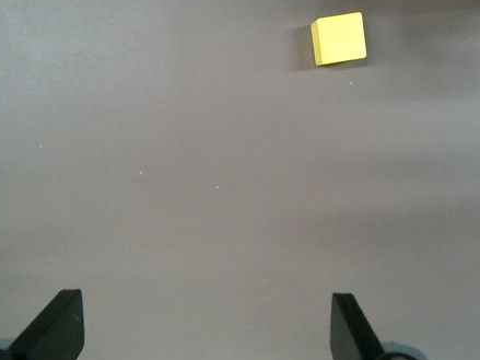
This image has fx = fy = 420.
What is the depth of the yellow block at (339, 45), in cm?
44.6
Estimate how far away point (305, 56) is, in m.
0.518
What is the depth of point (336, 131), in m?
0.532
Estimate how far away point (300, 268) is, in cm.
56.1
